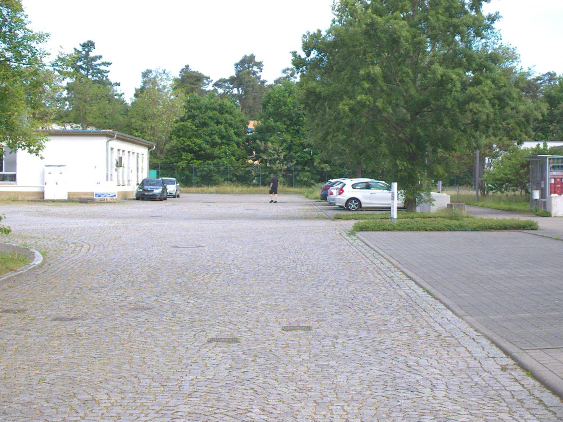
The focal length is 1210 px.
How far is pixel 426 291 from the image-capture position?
17208 mm

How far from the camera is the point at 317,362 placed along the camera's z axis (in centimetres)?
1049

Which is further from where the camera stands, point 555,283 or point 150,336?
point 555,283

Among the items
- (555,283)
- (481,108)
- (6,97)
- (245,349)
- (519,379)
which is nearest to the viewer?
(519,379)

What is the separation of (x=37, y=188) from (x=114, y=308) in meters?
59.5

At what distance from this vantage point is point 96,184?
2854 inches

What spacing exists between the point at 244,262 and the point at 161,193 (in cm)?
5591

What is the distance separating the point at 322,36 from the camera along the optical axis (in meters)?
45.3

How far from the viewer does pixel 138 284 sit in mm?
17793

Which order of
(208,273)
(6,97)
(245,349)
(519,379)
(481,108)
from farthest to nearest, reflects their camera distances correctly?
(481,108) → (208,273) → (6,97) → (245,349) → (519,379)

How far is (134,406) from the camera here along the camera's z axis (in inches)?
329

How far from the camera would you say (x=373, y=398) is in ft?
29.0

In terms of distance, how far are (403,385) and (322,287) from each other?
8140 millimetres

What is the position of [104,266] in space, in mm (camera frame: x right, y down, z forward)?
(-3130, 969, 21370)

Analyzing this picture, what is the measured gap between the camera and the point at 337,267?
847 inches

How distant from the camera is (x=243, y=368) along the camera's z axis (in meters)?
10.1

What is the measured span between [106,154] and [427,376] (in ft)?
209

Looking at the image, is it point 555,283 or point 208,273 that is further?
point 208,273

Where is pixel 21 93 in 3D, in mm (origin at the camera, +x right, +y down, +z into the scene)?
(-3442, -1546, 15975)

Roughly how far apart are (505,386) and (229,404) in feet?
7.86

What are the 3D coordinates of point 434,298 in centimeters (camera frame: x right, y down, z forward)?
(205, 118, 1622)

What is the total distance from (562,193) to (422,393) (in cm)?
3829

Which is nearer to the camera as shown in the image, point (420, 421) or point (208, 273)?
point (420, 421)
